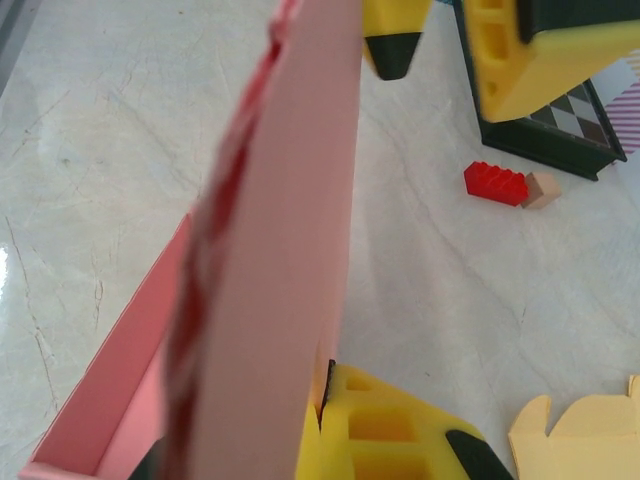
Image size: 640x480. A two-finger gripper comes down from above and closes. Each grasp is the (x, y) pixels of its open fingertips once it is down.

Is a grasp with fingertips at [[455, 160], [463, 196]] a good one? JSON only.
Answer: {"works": false, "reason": "misses"}

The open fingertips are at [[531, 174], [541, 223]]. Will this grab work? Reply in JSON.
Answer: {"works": true}

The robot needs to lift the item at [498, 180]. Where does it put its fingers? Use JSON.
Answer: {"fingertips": [[492, 164], [512, 215]]}

